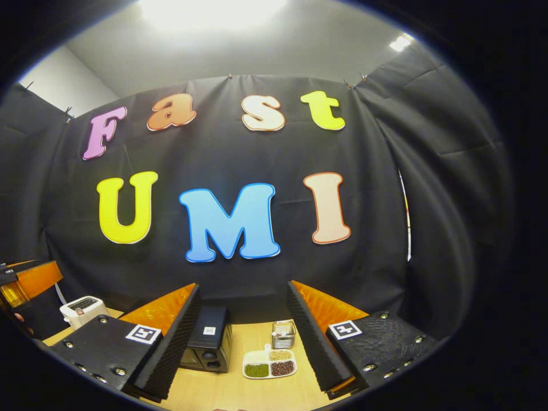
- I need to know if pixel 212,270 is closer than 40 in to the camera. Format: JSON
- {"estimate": true}
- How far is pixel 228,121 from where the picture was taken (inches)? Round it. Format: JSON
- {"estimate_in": 25}
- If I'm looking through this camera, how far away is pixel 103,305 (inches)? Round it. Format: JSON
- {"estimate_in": 14}
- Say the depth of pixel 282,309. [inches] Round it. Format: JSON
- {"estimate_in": 24}
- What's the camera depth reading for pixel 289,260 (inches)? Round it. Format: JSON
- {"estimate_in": 25}
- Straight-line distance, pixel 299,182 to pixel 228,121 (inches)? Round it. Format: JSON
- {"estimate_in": 15}
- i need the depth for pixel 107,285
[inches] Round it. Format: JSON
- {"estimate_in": 19}
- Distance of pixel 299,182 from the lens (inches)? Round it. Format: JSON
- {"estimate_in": 26}
